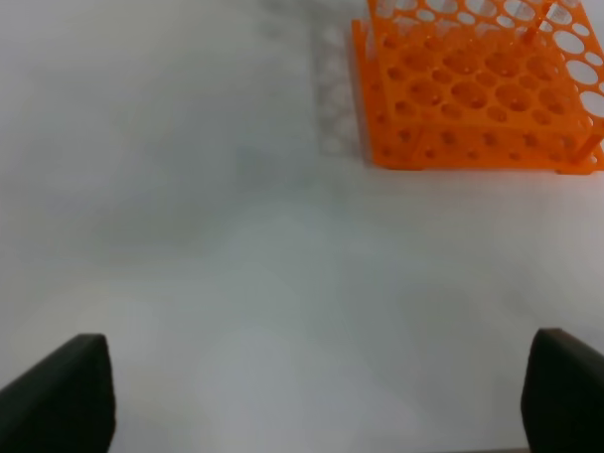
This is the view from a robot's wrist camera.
The depth at the rack at pixel 479,94 is 47.8cm.
Straight-line distance, the point at 523,18 to the point at 471,405: 36.7cm.
In the real scene, the rack at pixel 479,94 and the white table at pixel 182,233 are separated by 25.5cm, point to point.
The depth of the white table at pixel 182,233 is 42.6cm.
